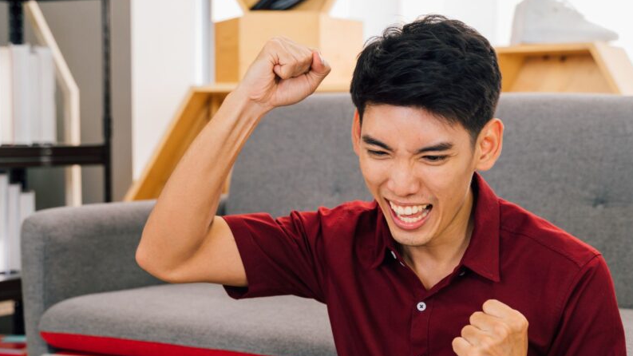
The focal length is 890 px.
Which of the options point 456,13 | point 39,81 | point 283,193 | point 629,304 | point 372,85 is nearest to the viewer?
point 372,85

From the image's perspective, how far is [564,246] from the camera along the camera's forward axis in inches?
45.4

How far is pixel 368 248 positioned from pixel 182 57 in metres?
2.76

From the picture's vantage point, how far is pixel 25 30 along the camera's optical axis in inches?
145

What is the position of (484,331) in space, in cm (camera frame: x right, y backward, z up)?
(18, -94, -16)

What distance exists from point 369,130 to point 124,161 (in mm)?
2695

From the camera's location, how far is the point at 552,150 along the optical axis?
80.6 inches

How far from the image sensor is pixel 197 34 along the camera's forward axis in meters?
4.15

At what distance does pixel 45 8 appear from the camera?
3.70 metres

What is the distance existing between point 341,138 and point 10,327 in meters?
1.87

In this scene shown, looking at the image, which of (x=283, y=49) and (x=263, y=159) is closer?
(x=283, y=49)

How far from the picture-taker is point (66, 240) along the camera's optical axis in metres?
2.15

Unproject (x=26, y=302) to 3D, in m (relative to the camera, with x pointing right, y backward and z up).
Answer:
(-0.69, -2.15, -0.30)

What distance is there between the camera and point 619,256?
196 centimetres

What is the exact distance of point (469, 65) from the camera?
3.74 feet

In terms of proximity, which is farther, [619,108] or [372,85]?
[619,108]

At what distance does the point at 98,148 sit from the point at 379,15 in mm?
1400

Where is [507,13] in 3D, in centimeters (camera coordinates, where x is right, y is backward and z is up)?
(74, -345, 64)

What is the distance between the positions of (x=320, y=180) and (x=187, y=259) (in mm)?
1077

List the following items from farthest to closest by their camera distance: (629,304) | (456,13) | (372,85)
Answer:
(456,13) > (629,304) > (372,85)

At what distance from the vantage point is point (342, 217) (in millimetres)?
1350

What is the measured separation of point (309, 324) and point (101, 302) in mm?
549

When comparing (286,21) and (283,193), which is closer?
(283,193)
